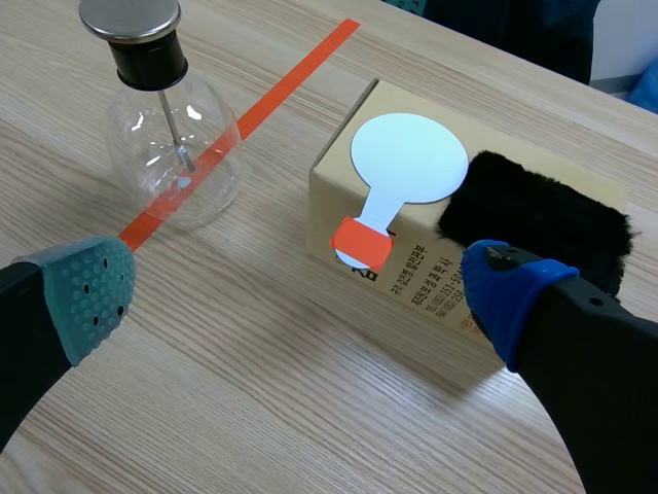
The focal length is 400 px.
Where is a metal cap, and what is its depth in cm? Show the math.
Location: (119, 21)
Edges: (82, 22), (178, 22)
Span in the image = 178 − 82 = 96 px
Actual span ≈ 4.7 cm
Distance = focal length × actual span / span in the image = 400 × 4.7 / 96 = 19.6 cm
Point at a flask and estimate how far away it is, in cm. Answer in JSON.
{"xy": [168, 117], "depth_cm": 24.9}
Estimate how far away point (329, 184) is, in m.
0.235
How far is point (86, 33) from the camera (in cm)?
42.8
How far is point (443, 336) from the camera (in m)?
0.306
